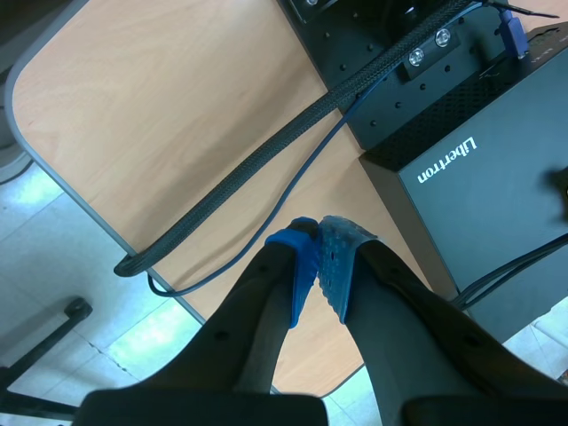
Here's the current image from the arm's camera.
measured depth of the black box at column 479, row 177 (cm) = 30
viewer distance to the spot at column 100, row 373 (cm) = 116
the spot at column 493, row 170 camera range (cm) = 30
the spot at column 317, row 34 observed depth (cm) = 30
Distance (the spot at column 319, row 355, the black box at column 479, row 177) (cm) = 27
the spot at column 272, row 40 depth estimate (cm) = 30
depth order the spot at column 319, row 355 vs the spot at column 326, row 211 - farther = spot at column 319, row 355
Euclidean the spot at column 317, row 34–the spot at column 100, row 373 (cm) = 127
